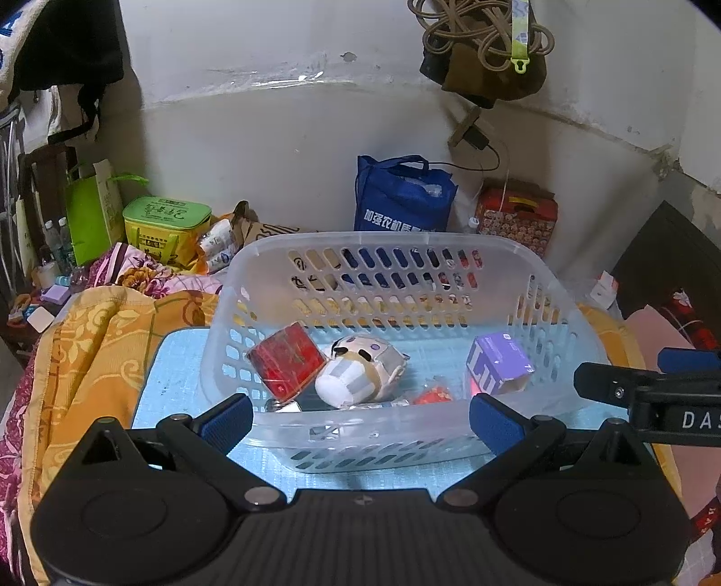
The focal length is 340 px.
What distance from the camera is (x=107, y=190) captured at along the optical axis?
2.422ft

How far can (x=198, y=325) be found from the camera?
0.712m

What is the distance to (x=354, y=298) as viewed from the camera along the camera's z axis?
1.112 ft

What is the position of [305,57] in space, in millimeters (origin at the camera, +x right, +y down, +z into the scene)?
(-140, -674, 660)

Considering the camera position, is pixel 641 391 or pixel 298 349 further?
pixel 298 349

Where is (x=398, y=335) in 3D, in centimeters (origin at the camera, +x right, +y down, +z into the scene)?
(4.2, 1.7, 37.2)

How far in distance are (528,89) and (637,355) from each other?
2.271ft

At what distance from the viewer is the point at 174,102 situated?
2.308 feet

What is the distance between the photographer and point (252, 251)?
0.910ft

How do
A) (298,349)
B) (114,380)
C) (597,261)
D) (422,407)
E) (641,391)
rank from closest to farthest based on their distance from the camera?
(641,391) → (422,407) → (298,349) → (114,380) → (597,261)

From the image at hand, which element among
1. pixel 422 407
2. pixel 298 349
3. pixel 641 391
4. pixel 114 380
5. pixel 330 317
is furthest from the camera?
pixel 114 380

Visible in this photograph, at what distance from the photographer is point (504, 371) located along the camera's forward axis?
0.846 feet

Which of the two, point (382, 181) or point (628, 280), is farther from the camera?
point (628, 280)

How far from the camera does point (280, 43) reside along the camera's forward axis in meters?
0.627

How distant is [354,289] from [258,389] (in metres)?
0.138

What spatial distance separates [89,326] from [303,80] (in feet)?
2.715

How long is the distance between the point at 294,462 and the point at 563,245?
3.793 ft

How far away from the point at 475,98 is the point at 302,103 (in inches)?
17.47

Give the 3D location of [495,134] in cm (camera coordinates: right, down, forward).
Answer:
(37.5, -51.5, 77.6)

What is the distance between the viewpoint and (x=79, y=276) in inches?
30.77

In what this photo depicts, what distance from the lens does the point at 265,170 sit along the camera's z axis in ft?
2.871

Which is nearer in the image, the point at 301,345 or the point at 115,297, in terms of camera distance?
the point at 301,345

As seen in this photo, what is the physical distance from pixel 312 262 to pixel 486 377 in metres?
0.188
